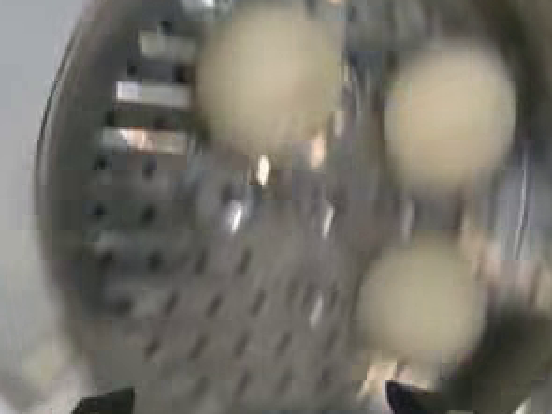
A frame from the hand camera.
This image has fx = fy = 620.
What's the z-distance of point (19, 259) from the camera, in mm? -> About 425 millimetres.
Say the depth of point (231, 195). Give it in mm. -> About 327 millimetres.
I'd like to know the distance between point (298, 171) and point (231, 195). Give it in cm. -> About 4 centimetres.
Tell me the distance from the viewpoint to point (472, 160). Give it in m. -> About 0.35 metres.
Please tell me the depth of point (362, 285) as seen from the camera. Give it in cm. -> About 35 centimetres.
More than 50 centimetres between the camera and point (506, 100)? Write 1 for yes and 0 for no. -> 0
